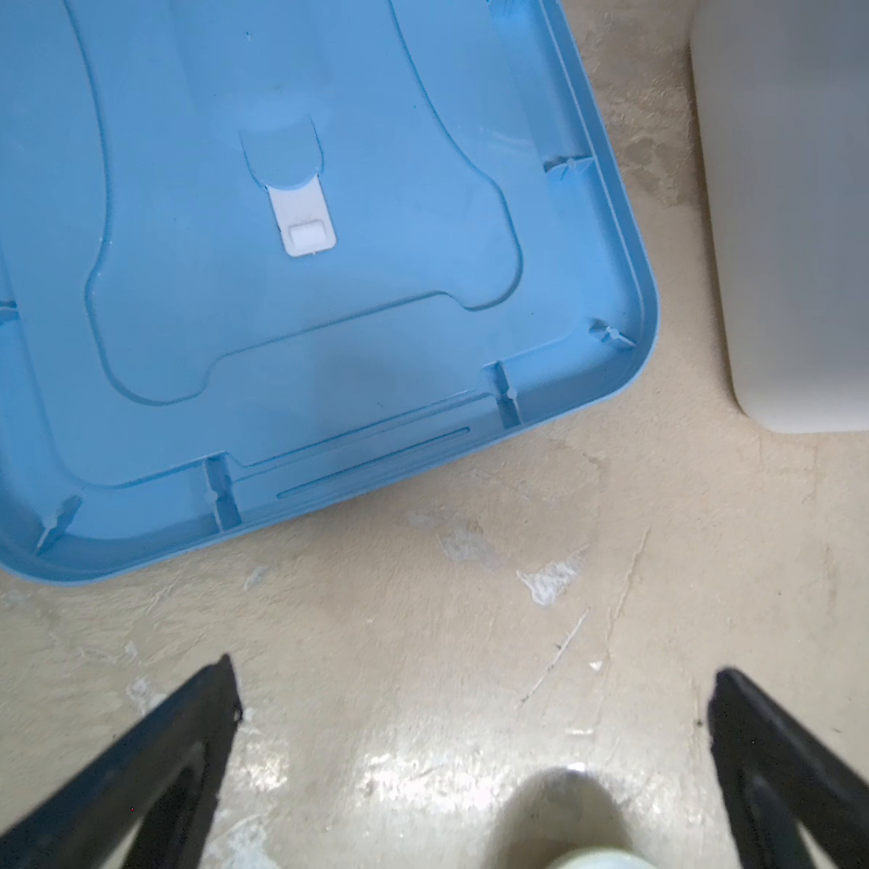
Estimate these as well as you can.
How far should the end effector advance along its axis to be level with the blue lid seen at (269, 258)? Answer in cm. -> 12.5 cm.
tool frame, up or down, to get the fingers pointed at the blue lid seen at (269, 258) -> Up.
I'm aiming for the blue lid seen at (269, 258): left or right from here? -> Left.
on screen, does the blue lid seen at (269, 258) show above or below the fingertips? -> Above.
